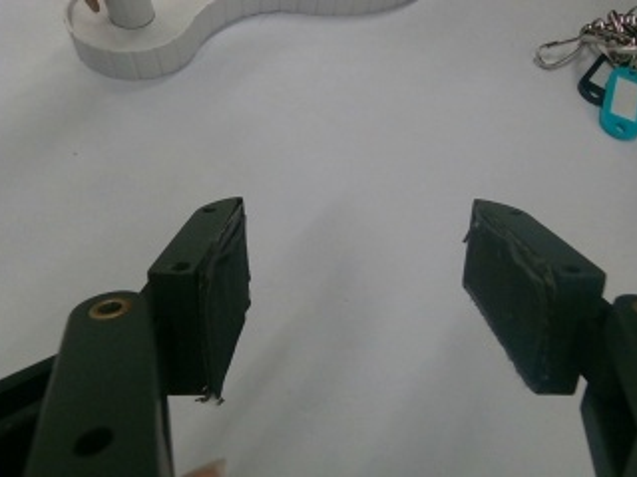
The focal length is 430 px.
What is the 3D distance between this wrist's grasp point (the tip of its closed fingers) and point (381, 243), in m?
0.071

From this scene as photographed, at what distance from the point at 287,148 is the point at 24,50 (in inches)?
5.27

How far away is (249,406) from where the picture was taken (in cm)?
14.3

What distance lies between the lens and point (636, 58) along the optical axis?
0.240 m

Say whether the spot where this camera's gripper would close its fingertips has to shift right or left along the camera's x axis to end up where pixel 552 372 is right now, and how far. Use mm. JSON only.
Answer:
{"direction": "right", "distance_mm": 36}

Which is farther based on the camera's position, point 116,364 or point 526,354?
point 526,354

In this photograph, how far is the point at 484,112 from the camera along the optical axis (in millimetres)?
217

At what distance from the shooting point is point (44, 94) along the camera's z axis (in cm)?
19.5

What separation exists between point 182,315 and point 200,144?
129 mm

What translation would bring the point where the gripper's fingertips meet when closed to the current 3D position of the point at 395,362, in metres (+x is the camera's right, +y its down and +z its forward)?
(0.020, 0.049, 0.047)

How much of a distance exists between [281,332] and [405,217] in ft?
0.234

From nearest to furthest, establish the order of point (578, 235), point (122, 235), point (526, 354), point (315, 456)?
1. point (526, 354)
2. point (315, 456)
3. point (122, 235)
4. point (578, 235)

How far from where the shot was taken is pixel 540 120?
8.59 inches

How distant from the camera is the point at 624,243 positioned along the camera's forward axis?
0.617ft

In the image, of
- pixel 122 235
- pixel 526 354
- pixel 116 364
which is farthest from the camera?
pixel 122 235

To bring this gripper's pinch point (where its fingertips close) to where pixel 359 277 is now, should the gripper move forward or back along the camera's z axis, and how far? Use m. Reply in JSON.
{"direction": "forward", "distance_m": 0.061}

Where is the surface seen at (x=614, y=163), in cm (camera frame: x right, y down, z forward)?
(14.7, -3.7, 21.0)

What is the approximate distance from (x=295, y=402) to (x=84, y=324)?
0.295ft

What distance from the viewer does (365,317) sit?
16.1cm

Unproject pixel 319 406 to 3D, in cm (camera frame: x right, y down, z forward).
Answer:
(0.0, 5.7, 14.5)

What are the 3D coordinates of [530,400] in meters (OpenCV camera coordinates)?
(0.076, 0.058, 0.152)

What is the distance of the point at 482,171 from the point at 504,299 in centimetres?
12.1

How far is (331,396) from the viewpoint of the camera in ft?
0.481

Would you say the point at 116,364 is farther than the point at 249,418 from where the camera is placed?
No

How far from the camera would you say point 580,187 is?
0.201 meters

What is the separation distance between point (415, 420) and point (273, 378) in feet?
0.164
